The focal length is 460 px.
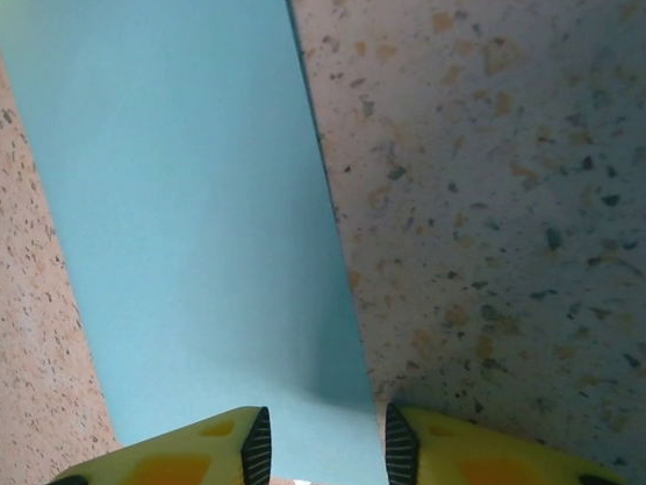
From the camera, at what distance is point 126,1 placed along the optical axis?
0.100m

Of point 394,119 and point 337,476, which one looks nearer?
point 394,119

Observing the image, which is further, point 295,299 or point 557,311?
point 295,299

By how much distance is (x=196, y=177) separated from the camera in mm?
103

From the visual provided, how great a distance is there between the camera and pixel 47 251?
5.95 inches

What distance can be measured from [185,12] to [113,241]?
0.066 meters

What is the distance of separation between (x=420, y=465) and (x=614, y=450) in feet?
0.104

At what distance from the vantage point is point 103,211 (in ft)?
0.414

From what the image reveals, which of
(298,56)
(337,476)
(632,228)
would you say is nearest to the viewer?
(632,228)

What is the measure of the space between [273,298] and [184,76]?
0.167 ft

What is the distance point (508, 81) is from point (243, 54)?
0.160ft

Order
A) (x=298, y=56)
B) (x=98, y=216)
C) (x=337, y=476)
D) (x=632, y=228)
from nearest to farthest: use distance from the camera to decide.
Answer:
(x=632, y=228) < (x=298, y=56) < (x=337, y=476) < (x=98, y=216)

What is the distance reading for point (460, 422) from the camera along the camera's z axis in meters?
0.080

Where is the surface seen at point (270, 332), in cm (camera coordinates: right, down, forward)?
(-1.2, 2.1, 10.4)

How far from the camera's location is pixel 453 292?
3.04 inches

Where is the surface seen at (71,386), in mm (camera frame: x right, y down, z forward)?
(-96, 55, 170)

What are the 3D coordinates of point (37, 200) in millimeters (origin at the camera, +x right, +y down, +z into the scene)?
(-91, -13, 145)

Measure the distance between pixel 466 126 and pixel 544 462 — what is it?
51 mm

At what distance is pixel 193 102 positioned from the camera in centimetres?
9.8

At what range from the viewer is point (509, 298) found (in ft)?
0.238

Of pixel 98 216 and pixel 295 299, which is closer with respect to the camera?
pixel 295 299

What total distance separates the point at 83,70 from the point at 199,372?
3.28 inches

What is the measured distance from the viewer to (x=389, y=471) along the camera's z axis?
0.087m
